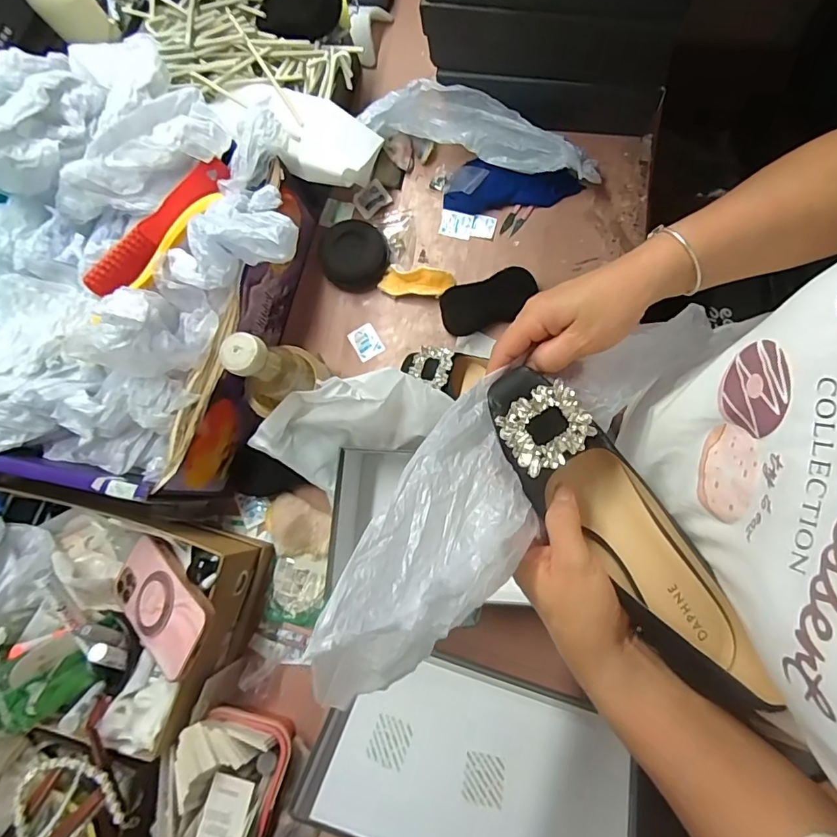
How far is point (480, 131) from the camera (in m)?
0.65
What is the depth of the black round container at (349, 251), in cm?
68.3
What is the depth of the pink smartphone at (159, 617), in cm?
50.5
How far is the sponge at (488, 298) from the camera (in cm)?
67.1
